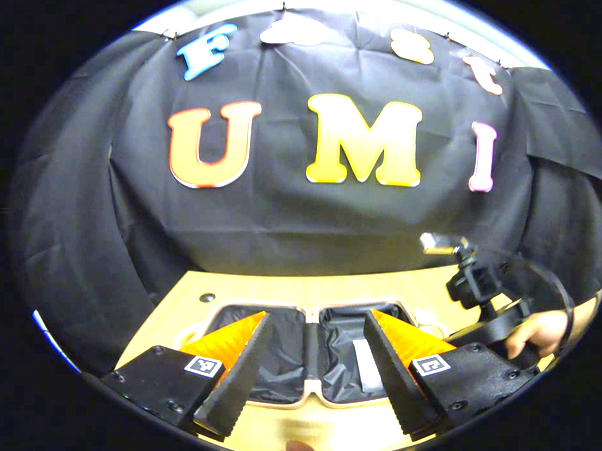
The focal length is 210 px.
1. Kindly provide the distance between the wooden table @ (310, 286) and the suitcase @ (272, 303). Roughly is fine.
19 cm
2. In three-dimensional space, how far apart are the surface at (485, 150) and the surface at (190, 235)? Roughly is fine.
108 cm
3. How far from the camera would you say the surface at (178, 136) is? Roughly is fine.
51 cm
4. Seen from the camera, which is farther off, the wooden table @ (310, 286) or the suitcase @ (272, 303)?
the wooden table
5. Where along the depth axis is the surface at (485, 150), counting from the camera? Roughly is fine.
46 cm
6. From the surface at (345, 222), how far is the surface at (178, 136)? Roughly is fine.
62 cm
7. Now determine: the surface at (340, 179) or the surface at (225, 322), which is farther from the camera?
the surface at (340, 179)
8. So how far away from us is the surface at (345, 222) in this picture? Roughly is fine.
57 cm
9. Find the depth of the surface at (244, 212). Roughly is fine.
57 cm
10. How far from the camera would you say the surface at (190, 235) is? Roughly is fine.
60 cm
